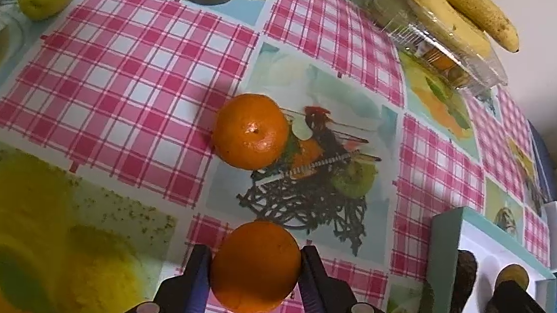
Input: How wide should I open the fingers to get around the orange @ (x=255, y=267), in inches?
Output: About 1.2 inches
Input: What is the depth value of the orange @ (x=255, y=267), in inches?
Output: About 4.0 inches
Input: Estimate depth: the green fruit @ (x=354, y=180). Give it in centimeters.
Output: About 18.2 centimeters
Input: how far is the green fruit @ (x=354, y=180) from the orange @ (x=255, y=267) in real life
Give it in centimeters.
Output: About 10.6 centimeters
